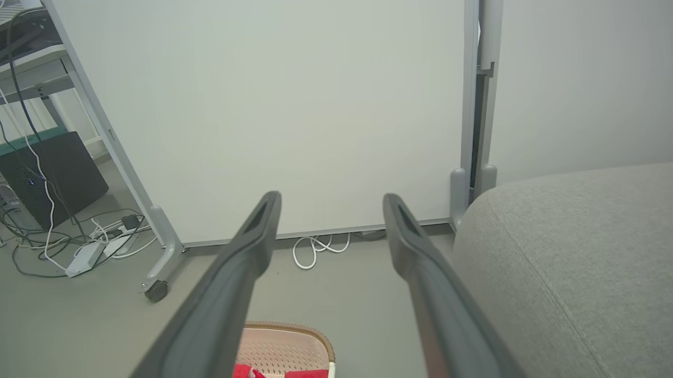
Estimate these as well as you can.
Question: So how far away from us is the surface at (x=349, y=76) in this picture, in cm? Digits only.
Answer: 62

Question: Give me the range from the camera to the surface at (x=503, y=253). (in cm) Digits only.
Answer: 32

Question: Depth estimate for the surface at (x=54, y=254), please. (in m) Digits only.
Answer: 1.17

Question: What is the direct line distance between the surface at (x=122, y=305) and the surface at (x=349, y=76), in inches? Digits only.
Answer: 39

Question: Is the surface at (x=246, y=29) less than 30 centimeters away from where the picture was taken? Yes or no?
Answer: No

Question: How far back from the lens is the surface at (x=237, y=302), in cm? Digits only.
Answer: 7

